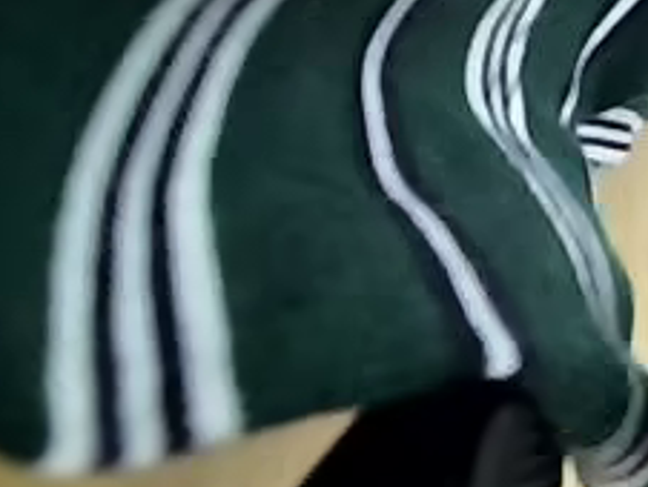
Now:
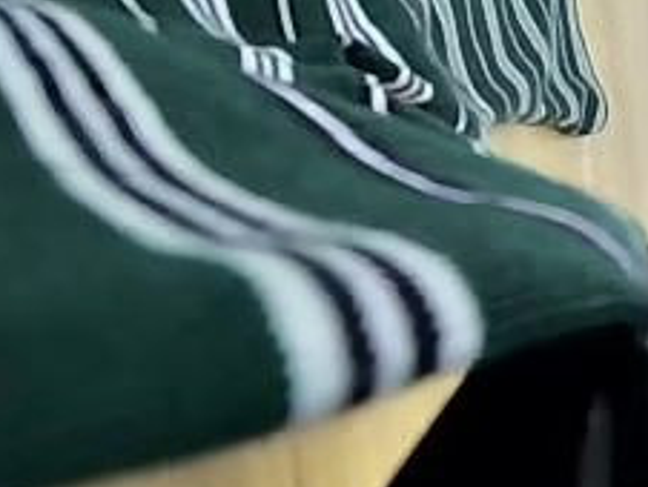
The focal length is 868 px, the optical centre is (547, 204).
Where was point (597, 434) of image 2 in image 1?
on the gripper
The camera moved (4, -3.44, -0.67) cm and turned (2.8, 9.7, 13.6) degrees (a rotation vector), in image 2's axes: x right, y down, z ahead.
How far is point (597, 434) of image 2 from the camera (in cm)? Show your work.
Same point in image 1: it moves with the camera, so can't triangulate
Depth by eye ≈ 6.9 cm
